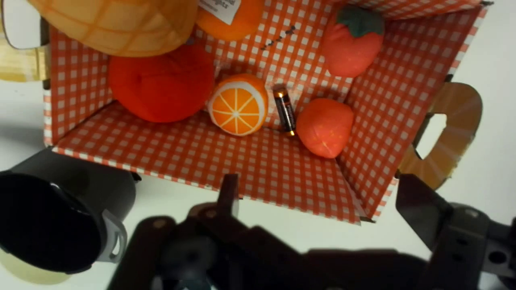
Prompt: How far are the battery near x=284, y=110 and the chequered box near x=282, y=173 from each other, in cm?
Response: Roughly 6.5 cm.

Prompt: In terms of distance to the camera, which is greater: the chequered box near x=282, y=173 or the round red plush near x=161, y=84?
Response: The chequered box is more distant.

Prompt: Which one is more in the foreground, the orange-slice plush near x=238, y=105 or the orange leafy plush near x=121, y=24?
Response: The orange leafy plush.

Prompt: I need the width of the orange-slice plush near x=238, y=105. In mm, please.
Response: Somewhere near 53 mm.

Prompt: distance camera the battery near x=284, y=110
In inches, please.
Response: About 11.5 in from the camera.

